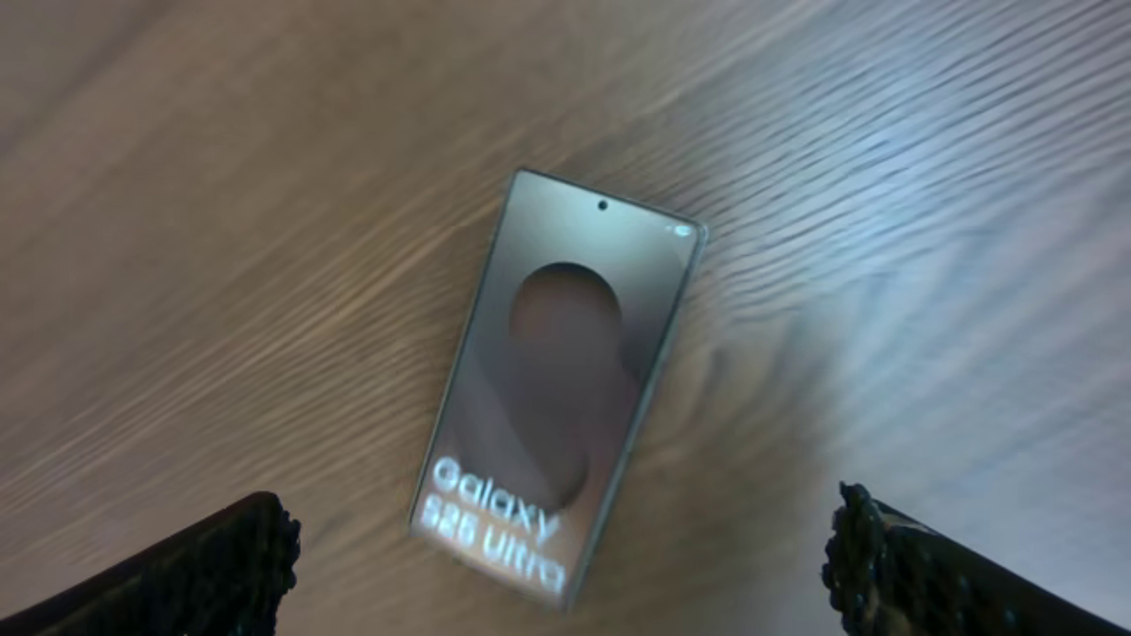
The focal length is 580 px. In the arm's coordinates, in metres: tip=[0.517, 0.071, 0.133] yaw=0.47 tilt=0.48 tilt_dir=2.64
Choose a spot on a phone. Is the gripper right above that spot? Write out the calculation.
Phone: pixel (594, 255)
Going straight down, the gripper lands at: (663, 385)
Gap right in the picture ≈ -0.025 m
Gap up in the picture ≈ 0.050 m
Picture right, in the arm's axes = (cos(yaw), sin(yaw)) = (cos(0.47), sin(0.47)) = (0.892, 0.453)
Picture up, in the arm's axes = (-sin(yaw), cos(yaw)) = (-0.453, 0.892)
Move = gap right × picture right + gap up × picture up = -0.025 × (0.892, 0.453) + 0.050 × (-0.453, 0.892) = (-0.045, 0.033) m
Target = tip + move = (0.517, 0.071) + (-0.045, 0.033) = (0.472, 0.104) m
Distance to move = √((-0.045)² + 0.033²) = 0.056 m
Lined up (within 0.02 m)? 0.056 ≥ 0.02, so no
